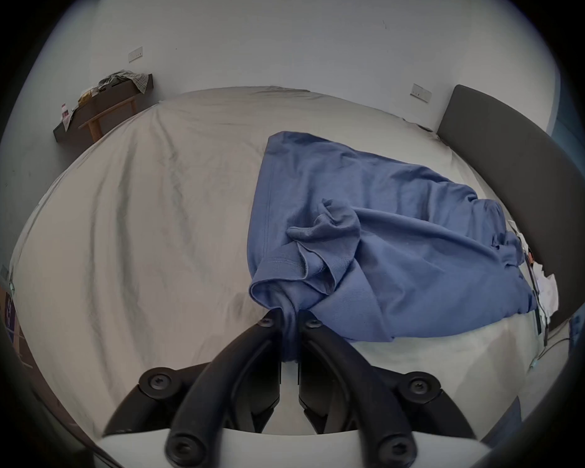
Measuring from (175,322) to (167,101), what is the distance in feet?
4.171

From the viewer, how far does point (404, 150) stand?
427 millimetres

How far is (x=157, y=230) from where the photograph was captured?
0.538 ft

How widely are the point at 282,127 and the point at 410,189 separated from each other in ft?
1.040

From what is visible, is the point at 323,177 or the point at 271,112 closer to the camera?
the point at 323,177

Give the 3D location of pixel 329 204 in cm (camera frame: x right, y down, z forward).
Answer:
(4.2, -3.4, 19.9)

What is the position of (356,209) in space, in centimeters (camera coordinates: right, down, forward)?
(7.2, -2.7, 19.1)

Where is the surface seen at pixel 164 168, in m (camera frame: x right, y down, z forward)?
(-0.217, -0.110, 0.236)

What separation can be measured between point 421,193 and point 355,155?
140 mm

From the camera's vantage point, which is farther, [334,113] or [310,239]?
[334,113]

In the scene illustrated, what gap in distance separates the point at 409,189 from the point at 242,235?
0.924ft

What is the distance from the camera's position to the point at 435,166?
41.0 centimetres

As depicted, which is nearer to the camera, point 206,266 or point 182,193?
point 206,266

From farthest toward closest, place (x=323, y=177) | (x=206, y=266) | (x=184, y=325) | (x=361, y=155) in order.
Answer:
(x=361, y=155)
(x=323, y=177)
(x=206, y=266)
(x=184, y=325)

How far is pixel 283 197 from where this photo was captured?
20.7 centimetres

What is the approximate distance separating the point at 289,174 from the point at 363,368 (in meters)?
0.234

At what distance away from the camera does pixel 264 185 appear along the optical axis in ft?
0.725

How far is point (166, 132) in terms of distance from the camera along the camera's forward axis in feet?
1.116

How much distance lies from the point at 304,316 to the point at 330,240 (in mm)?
79

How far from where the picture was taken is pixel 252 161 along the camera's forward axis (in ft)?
0.867

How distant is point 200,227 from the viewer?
17.5 centimetres

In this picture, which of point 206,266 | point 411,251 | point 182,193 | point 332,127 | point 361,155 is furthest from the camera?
point 332,127

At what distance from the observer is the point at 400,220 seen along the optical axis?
0.614 feet
